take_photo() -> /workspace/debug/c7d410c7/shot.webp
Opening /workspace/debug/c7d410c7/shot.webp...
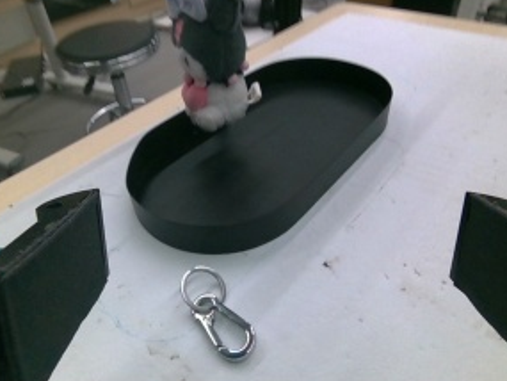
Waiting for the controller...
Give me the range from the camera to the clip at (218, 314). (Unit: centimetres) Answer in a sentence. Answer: The camera sees the clip at (218, 314) at a depth of 24.0 centimetres.
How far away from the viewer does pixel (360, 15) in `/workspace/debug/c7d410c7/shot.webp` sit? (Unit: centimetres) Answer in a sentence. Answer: Seen from the camera, pixel (360, 15) in `/workspace/debug/c7d410c7/shot.webp` lies at a depth of 64.3 centimetres.
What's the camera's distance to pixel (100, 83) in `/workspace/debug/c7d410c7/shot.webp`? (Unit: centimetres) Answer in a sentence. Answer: Looking through the camera, pixel (100, 83) in `/workspace/debug/c7d410c7/shot.webp` is about 181.9 centimetres away.
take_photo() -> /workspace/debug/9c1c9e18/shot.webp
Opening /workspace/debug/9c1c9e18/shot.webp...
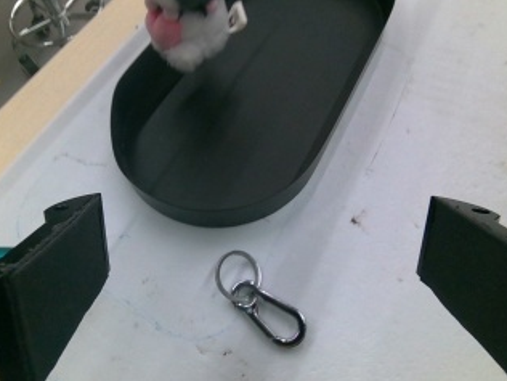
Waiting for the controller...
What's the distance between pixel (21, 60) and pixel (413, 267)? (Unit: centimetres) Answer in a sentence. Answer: From pixel (21, 60) to pixel (413, 267) it is 135.2 centimetres.
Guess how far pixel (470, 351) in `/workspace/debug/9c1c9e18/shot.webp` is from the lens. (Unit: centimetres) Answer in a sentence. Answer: Seen from the camera, pixel (470, 351) in `/workspace/debug/9c1c9e18/shot.webp` lies at a depth of 19.9 centimetres.
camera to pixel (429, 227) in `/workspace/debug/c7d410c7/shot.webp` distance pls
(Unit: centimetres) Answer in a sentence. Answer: In camera coordinates, pixel (429, 227) in `/workspace/debug/c7d410c7/shot.webp` has a depth of 28.7 centimetres.
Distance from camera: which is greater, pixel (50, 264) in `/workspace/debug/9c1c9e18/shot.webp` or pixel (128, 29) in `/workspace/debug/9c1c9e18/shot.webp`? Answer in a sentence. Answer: Depth comparison of pixel (50, 264) in `/workspace/debug/9c1c9e18/shot.webp` and pixel (128, 29) in `/workspace/debug/9c1c9e18/shot.webp`: the farther is pixel (128, 29) in `/workspace/debug/9c1c9e18/shot.webp`.
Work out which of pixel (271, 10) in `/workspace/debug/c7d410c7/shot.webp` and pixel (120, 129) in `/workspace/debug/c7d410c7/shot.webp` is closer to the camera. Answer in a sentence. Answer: When pixel (271, 10) in `/workspace/debug/c7d410c7/shot.webp` and pixel (120, 129) in `/workspace/debug/c7d410c7/shot.webp` are compared by distance to the camera, the closer is pixel (120, 129) in `/workspace/debug/c7d410c7/shot.webp`.
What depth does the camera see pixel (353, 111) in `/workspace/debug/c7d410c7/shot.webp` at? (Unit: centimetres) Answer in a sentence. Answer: The distance between the lens and pixel (353, 111) in `/workspace/debug/c7d410c7/shot.webp` is 41.2 centimetres.
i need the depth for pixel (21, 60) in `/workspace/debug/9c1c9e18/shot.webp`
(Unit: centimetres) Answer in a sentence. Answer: Seen from the camera, pixel (21, 60) in `/workspace/debug/9c1c9e18/shot.webp` lies at a depth of 111.9 centimetres.
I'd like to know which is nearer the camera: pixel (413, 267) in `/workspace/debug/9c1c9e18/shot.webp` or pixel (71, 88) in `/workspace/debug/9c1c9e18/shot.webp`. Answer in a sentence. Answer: Of pixel (413, 267) in `/workspace/debug/9c1c9e18/shot.webp` and pixel (71, 88) in `/workspace/debug/9c1c9e18/shot.webp`, the one in front from the camera's view is pixel (413, 267) in `/workspace/debug/9c1c9e18/shot.webp`.
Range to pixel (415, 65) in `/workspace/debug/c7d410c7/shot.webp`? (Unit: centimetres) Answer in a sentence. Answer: In camera coordinates, pixel (415, 65) in `/workspace/debug/c7d410c7/shot.webp` has a depth of 49.2 centimetres.
